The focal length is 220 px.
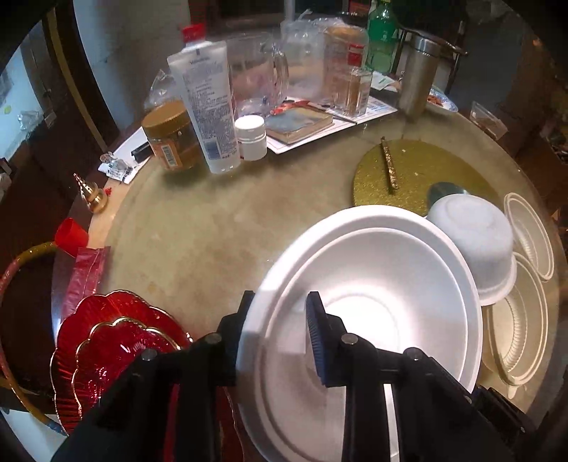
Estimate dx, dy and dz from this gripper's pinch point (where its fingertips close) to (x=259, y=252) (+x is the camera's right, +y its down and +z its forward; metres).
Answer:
(-0.024, -0.023, 0.103)

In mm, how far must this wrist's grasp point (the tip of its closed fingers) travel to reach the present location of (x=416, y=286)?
97

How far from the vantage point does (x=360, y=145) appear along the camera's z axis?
0.322 meters

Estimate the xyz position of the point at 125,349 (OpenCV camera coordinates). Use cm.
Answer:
(-13.6, 9.4, 13.8)

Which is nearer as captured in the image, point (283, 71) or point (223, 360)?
point (223, 360)

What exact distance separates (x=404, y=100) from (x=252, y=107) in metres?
0.318

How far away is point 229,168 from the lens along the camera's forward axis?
25.8 cm

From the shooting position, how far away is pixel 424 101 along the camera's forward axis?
318 millimetres

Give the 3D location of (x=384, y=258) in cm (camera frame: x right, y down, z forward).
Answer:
(7.0, 1.2, 13.7)

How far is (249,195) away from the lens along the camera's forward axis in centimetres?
27.3

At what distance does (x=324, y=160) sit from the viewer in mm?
303

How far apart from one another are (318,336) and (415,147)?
35.1cm

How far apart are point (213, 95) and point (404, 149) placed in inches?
11.20

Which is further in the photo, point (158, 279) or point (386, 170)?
point (386, 170)

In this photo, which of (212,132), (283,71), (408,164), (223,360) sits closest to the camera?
(223,360)

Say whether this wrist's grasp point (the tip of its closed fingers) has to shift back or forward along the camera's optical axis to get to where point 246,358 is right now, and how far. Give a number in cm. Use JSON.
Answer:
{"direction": "back", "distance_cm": 5.1}

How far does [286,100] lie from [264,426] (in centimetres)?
45.8

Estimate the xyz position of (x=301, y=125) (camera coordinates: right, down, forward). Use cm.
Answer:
(2.9, -16.3, 28.0)

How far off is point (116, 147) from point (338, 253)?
0.531 metres

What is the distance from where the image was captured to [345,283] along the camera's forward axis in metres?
0.139

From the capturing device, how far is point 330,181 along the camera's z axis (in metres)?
0.281

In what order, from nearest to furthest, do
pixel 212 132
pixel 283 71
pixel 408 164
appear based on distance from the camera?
pixel 212 132, pixel 283 71, pixel 408 164

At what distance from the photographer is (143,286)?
214 millimetres

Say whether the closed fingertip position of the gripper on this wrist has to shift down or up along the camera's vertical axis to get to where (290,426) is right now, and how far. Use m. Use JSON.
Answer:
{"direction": "down", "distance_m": 0.060}

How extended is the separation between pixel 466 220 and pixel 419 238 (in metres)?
0.066

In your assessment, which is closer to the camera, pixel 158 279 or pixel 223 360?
pixel 223 360

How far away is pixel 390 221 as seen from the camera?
12.5 cm
